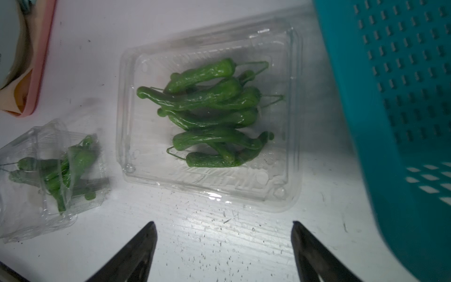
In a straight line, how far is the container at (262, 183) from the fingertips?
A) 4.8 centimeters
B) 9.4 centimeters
B
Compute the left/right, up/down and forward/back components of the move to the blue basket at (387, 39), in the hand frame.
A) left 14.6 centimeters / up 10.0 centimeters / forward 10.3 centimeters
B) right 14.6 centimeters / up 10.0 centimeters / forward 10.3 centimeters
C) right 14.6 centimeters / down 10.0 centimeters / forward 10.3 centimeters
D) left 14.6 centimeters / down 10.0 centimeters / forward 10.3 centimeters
B
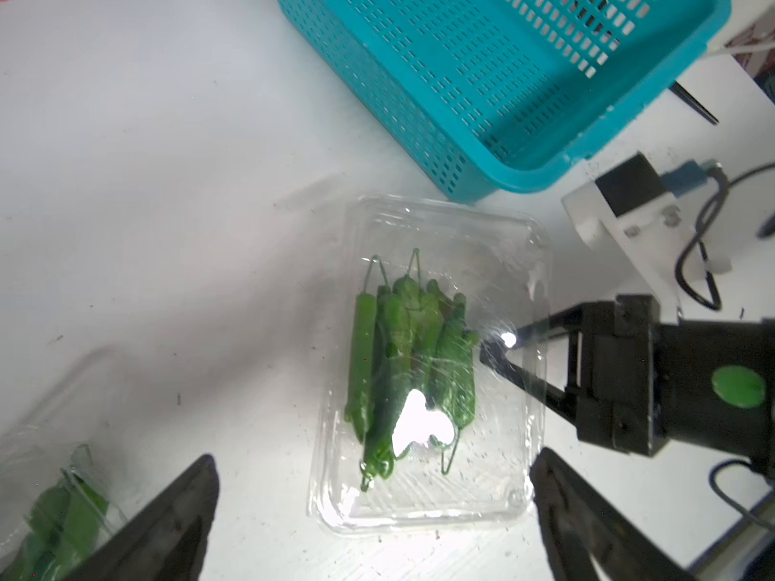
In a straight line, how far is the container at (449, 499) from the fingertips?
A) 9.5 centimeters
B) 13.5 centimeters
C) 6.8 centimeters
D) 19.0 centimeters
D
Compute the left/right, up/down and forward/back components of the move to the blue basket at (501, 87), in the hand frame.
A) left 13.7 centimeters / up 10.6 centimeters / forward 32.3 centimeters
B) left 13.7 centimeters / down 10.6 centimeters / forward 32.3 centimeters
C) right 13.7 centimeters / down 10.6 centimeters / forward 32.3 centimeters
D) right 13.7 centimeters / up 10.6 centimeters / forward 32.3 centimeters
D
